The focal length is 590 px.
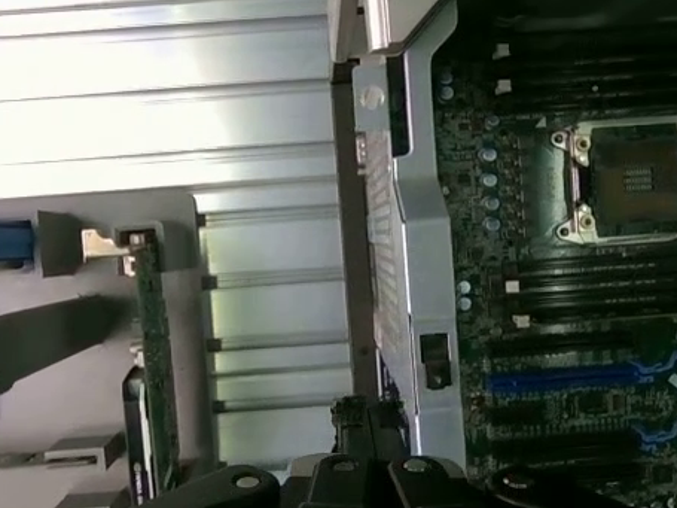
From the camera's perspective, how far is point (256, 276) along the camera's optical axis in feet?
1.21

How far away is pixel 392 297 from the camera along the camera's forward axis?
249mm

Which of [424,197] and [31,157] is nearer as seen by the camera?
[424,197]

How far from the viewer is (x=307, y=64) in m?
0.36

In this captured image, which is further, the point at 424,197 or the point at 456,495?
the point at 424,197

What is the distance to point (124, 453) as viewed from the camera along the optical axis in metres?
0.37

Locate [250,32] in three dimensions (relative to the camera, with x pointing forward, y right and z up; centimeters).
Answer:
(36.3, -5.5, 13.8)

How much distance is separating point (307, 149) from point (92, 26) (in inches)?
6.11

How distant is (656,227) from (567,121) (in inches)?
3.32

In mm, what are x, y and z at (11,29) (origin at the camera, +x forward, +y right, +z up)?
(363, -206, 141)

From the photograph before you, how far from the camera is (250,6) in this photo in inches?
14.27

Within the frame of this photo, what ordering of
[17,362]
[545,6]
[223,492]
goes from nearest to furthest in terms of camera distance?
[223,492] < [17,362] < [545,6]

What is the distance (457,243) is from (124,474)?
253 mm

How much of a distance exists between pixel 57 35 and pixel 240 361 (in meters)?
0.23

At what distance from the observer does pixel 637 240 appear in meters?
0.35

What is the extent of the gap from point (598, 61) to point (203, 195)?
25.4 cm

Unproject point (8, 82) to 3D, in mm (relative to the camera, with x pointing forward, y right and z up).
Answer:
(364, -208, 108)

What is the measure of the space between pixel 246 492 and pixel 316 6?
32.9 centimetres

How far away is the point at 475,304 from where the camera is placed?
35.5cm

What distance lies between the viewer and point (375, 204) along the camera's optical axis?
297 millimetres

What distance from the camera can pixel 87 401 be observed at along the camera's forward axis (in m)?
0.37

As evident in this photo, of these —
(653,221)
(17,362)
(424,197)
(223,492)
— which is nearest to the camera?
(223,492)

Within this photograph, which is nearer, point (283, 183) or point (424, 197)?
point (424, 197)
